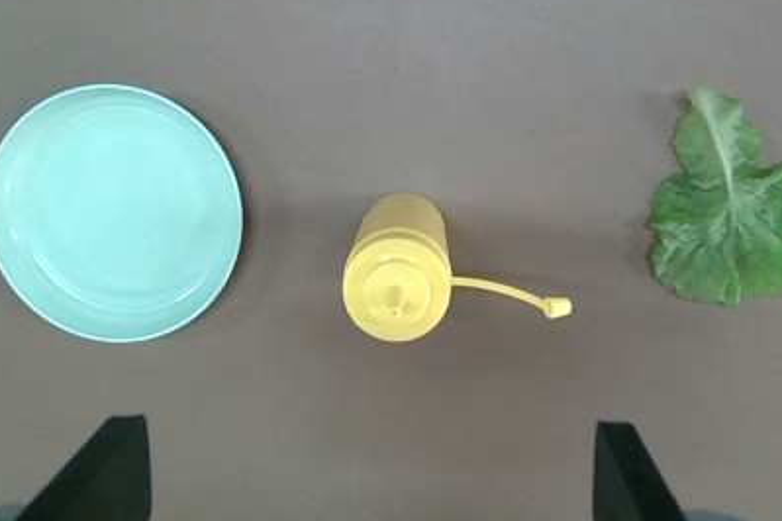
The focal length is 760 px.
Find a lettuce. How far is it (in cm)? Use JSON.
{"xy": [724, 204], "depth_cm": 56.9}
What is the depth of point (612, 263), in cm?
59.3
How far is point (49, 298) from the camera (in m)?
0.590
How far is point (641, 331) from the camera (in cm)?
59.9
